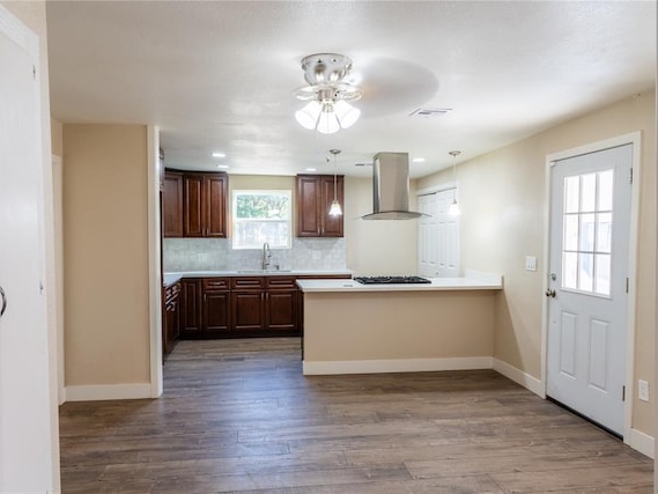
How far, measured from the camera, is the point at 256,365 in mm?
4622

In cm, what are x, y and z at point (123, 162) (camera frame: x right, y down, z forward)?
(-175, -72, 360)

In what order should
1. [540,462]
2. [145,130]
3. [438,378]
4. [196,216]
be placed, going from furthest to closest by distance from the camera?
1. [196,216]
2. [438,378]
3. [145,130]
4. [540,462]

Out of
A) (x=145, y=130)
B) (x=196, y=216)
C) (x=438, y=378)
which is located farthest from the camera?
(x=196, y=216)

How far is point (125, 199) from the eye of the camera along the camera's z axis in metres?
3.61

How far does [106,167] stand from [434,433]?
11.0 feet

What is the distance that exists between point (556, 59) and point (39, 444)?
2.84 metres

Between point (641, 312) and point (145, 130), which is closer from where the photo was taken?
point (641, 312)

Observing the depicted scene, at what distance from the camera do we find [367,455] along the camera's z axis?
2.74m

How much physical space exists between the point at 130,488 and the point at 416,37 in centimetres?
278

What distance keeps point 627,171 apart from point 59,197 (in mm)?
4283

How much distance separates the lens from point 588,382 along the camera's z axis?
3.33 m

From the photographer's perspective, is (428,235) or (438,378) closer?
(438,378)

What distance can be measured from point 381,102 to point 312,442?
2.36 meters

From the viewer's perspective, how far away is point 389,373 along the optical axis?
446 centimetres

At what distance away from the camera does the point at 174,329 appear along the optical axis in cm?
533

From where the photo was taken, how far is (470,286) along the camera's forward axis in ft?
14.7

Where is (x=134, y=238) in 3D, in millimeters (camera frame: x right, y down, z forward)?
(-1665, -69, 3632)

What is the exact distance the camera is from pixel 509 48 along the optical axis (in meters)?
2.11

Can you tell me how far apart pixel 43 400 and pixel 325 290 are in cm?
299

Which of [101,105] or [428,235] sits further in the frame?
[428,235]

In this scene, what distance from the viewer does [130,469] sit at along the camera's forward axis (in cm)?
255

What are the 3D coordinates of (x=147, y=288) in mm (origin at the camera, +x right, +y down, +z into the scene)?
(-1567, 359, 3660)
